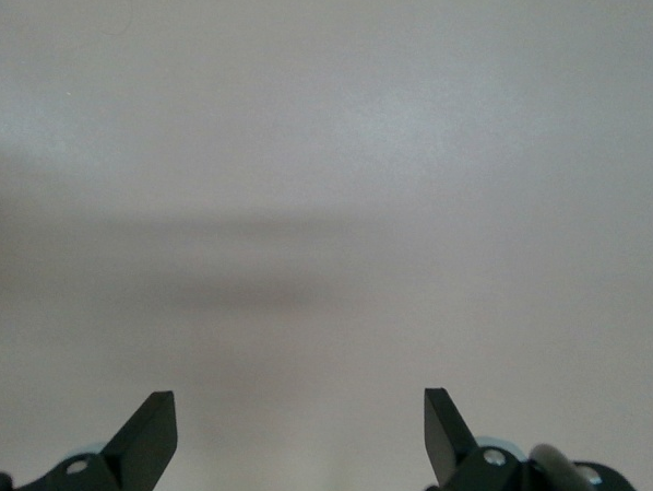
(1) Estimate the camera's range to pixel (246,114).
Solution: 53.9 cm
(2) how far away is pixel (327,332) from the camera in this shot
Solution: 58.8 cm
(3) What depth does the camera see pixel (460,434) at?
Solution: 11.6 cm
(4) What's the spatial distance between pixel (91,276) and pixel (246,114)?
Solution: 31.3 cm
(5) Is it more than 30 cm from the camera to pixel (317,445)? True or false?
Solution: True
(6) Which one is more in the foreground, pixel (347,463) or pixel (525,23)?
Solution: Pixel (525,23)
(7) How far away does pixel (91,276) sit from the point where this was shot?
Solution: 58.9 cm
